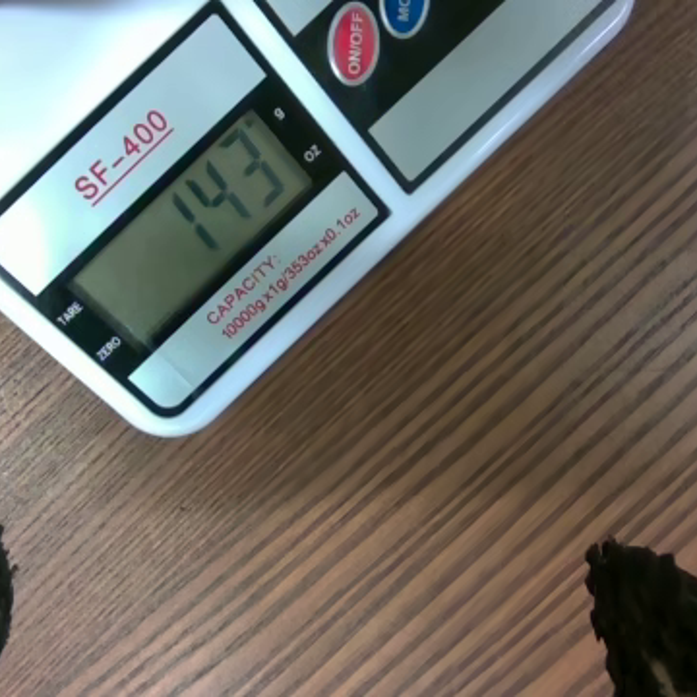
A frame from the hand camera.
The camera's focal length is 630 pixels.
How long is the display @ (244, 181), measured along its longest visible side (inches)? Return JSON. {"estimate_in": 2.0}
